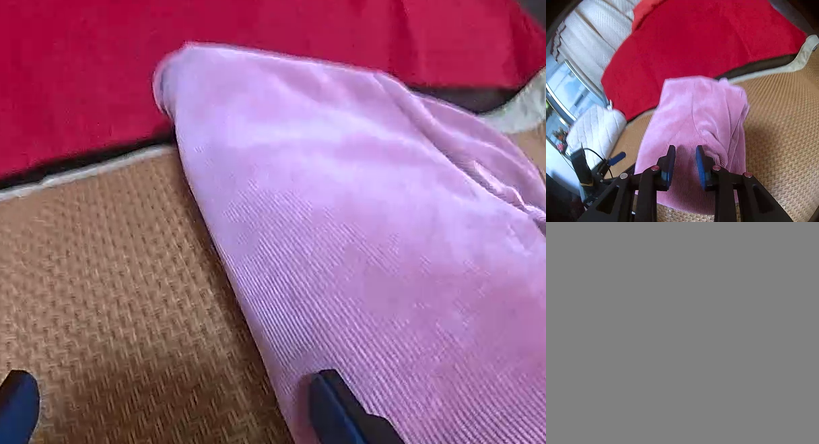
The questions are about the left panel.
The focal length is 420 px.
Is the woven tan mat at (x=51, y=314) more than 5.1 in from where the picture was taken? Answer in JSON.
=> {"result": true}
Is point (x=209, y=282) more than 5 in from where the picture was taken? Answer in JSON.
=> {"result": true}
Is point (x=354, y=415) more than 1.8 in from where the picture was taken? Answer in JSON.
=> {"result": true}
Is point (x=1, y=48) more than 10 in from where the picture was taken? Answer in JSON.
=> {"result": true}
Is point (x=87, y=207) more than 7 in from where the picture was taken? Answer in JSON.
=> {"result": true}
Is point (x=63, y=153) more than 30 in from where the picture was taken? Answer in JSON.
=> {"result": false}
